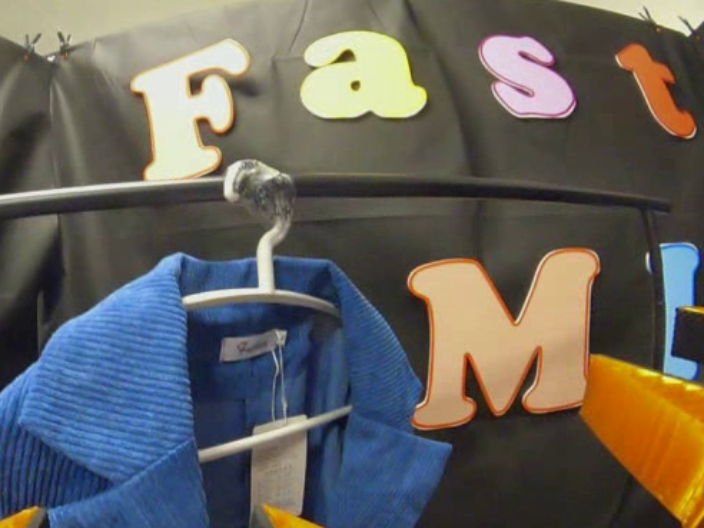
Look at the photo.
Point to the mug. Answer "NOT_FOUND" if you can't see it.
NOT_FOUND
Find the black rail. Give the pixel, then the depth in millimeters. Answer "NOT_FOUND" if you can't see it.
(x=40, y=206), 213 mm
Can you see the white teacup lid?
nope
